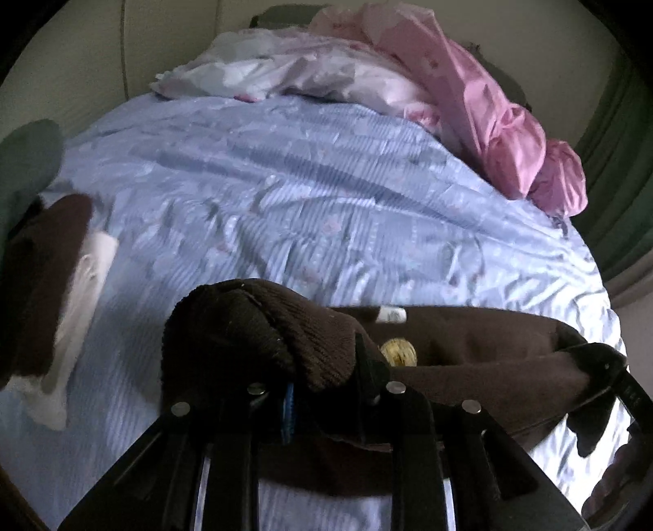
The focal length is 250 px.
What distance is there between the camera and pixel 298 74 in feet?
1.352

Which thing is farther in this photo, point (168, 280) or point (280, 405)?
point (168, 280)

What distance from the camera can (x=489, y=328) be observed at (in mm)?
223

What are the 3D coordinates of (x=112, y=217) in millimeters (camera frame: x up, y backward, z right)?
(81, -239, -280)

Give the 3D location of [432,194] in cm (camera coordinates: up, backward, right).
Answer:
(12.0, -32.4, 15.7)

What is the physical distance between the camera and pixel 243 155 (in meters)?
0.320

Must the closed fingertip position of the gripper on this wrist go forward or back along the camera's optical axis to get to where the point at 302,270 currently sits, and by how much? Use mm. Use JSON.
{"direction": "forward", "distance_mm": 124}

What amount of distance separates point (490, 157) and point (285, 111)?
44.6cm

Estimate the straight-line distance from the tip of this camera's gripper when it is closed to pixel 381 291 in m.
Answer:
0.144

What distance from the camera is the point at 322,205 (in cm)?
31.2

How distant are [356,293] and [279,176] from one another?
0.195 meters

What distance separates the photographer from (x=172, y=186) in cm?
28.4

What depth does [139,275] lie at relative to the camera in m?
0.219

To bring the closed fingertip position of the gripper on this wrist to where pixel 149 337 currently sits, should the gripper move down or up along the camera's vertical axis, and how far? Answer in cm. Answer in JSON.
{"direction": "down", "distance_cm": 2.1}

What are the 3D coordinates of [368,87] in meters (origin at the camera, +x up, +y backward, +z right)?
(0.385, -0.396, 0.091)

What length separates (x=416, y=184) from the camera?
32.3cm

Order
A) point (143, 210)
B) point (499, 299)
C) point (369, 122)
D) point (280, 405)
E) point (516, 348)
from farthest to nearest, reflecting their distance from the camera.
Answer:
point (369, 122) → point (499, 299) → point (143, 210) → point (516, 348) → point (280, 405)

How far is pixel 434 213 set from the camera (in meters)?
0.334

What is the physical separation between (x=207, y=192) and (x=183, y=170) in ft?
0.243

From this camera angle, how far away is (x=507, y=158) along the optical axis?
393 mm

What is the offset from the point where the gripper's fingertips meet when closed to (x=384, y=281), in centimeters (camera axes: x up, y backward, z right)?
(3.2, -13.6, 6.6)

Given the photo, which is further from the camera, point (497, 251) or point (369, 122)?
point (369, 122)

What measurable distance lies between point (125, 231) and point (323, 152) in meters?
0.289

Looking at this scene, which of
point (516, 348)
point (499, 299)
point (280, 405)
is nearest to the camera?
point (280, 405)

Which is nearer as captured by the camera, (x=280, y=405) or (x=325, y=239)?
(x=280, y=405)

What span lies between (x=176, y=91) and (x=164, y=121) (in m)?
0.217

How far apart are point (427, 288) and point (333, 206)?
15.6cm
